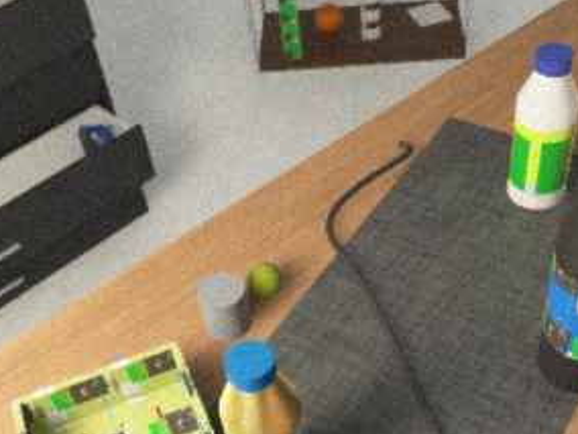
Q1. How far is the bottle at pixel 265,432 located from the cylinder at pixel 224,306?
(A) 3.6 in (B) 7.2 in
A1. (B)

Q2. checking depth order, the bottle at pixel 265,432 or the surface at 98,392 nearer the camera?
(A) the surface at 98,392 (B) the bottle at pixel 265,432
A2. (B)

Q3. In terms of depth, which comes first from the camera: the surface at 100,318 or the surface at 202,102?
(A) the surface at 100,318 (B) the surface at 202,102
A3. (A)

Q4. What depth would a depth sensor at the camera report for the cylinder at pixel 224,306?
(A) 43.9 in (B) 26.9 in
A4. (B)

Q5. What's the front-to-back distance from the surface at 554,375 to the surface at 422,257, relative to the camera?
(A) 10.1 in (B) 2.2 in (C) 4.8 in (D) 21.5 in
A5. (C)

Q6. Tell me how far into the scene the surface at 306,241 sits, measured from the camera.
(A) 31.1 in (B) 19.1 in (C) 11.7 in (D) 7.2 in
A6. (A)

Q7. Give me the range from the camera to the surface at 469,329.
(A) 102.0 in (B) 42.3 in (C) 65.7 in (D) 27.3 in
A7. (D)

